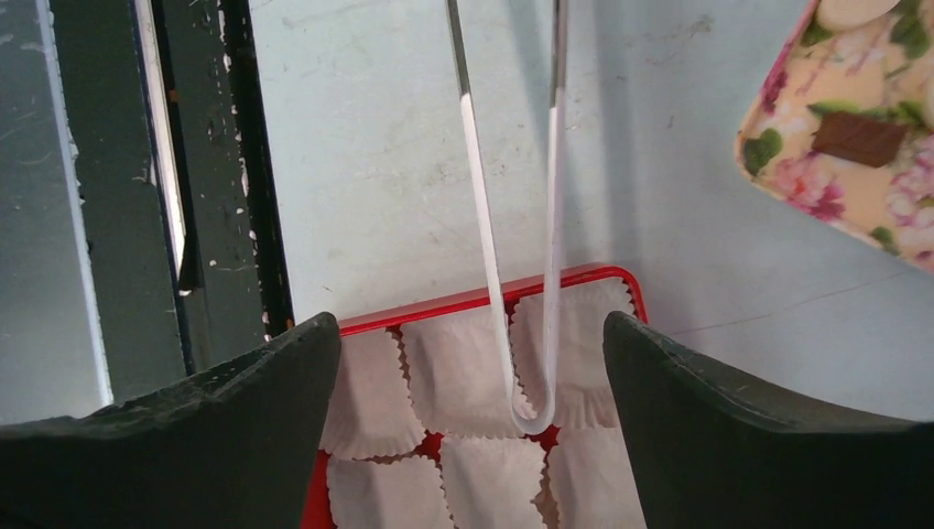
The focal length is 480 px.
Input: After spinning the image a half circle, would the floral tray at x=860, y=71 lie right or left of centre?
Output: Left
Input: Relative to the chocolate at x=857, y=138, which way, right or left in the camera view, is the gripper's sideways misalignment?
Output: Left
Input: If the gripper visits the chocolate at x=857, y=138 and then comes home, is the outward part of the trip rightward as seen from the wrist camera?
Output: Yes
